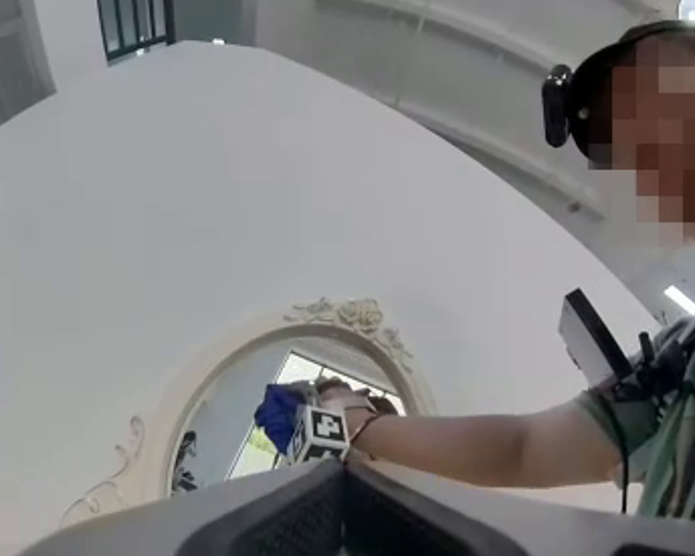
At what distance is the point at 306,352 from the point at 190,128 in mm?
1098

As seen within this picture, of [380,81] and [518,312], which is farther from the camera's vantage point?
[380,81]

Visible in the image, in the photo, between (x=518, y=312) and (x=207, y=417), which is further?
(x=518, y=312)

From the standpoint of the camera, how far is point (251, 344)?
0.61 metres

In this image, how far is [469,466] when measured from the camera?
0.35m

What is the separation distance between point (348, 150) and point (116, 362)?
44.35 inches

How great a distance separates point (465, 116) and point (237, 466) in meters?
5.38

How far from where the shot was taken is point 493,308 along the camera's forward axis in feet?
2.80

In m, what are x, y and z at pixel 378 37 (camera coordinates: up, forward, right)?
(3.685, 4.085, 0.487)

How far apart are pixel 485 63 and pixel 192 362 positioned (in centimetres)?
536.0

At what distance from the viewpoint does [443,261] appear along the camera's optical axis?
0.93 m

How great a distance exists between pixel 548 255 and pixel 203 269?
4.110ft

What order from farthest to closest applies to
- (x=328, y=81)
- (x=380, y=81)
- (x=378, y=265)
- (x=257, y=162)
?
(x=380, y=81) → (x=328, y=81) → (x=257, y=162) → (x=378, y=265)

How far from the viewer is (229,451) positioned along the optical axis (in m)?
0.51

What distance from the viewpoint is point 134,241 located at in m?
0.71

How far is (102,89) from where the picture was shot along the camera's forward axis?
4.455 ft

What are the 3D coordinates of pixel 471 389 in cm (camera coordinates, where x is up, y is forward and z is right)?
(-25.9, 66.3, 29.7)

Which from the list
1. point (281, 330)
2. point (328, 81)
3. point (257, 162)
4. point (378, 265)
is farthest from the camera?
point (328, 81)

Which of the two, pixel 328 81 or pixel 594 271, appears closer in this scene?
pixel 594 271

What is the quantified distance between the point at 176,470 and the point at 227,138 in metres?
1.15

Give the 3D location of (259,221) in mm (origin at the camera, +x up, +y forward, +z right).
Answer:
(165, 856, -251)

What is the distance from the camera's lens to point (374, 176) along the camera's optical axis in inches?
45.60

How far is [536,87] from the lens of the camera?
12.828ft
